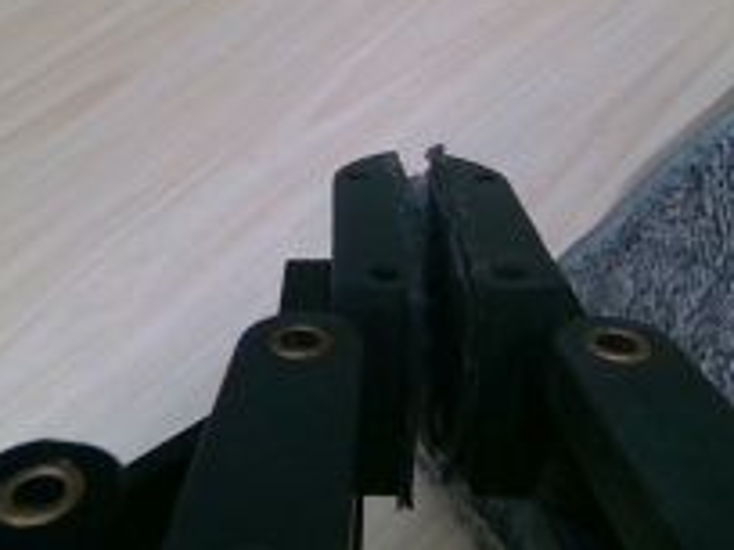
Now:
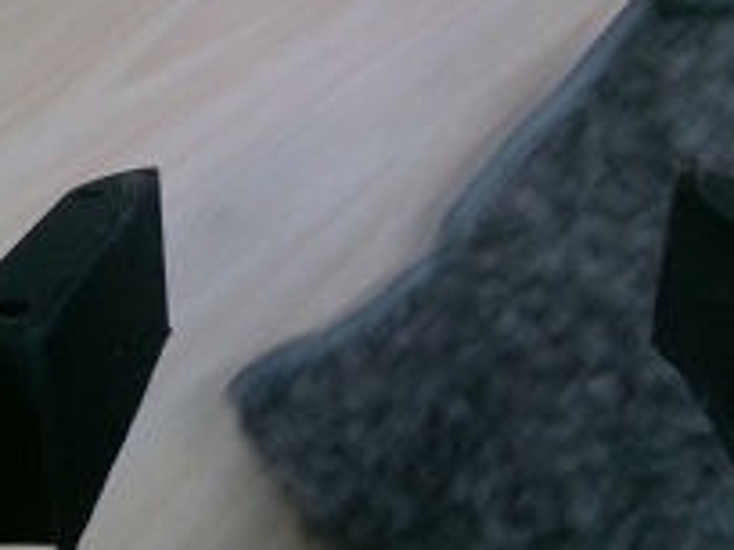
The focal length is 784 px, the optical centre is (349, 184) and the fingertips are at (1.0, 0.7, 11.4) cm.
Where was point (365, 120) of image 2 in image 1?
[498, 145]
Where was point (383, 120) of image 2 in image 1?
[511, 145]
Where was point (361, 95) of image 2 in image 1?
[493, 126]
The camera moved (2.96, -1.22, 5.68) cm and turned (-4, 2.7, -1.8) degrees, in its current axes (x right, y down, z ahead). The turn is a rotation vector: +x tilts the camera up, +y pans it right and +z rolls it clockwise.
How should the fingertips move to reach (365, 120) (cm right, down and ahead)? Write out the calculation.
Match in image 1: (498, 145)
Lens distortion: small
Corrected for the turn = (498, 145) rotated by (4, -2.7, 1.8) degrees = (463, 94)
Shift in x = 463 - 365 = 98 px
Pixels from centre = 463 - 349 = 114 px
Depth = (focal length * move right - pixels from centre * move ahead) / shift = (784 * 2.96 - 114 * 5.68) / 98 = (2320.64 - 647.52) / 98 = 1673.12 / 98 = 17.1 cm
Right of the camera = (x - centre x) * depth / focal length = (365 - 349) * 17.1 / 784 = 0.3 cm
Down from the camera = (y - centre y) * depth / focal length = (120 - 184) * 17.1 / 784 = -1.4 cm
From the fingertips = (right, down, depth) - fingertips = (0.3, -1.4, 17.1) - (1.0, 0.7, 11.4) = (-0.7, -2.1, 5.7) cm
Would the fingertips close on that exact spot? no
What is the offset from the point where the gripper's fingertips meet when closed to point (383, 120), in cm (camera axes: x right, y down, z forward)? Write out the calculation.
Match in image 1: (511, 145)
Lens distortion: small
Corrected for the turn = (511, 145) rotated by (4, -2.7, 1.8) degrees = (476, 95)
Shift in x = 476 - 383 = 93 px
Pixels from centre = 476 - 349 = 127 px
Depth = (focal length * move right - pixels from centre * move ahead) / shift = (784 * 2.96 - 127 * 5.68) / 93 = (2320.64 - 721.36) / 93 = 1599.28 / 93 = 17.2 cm
Right of the camera = (x - centre x) * depth / focal length = (383 - 349) * 17.2 / 784 = 0.7 cm
Down from the camera = (y - centre y) * depth / focal length = (120 - 184) * 17.2 / 784 = -1.4 cm
From the fingertips = (right, down, depth) - fingertips = (0.7, -1.4, 17.2) - (1.0, 0.7, 11.4) = (-0.3, -2.1, 5.8) cm
Would the fingertips close on that exact spot? no
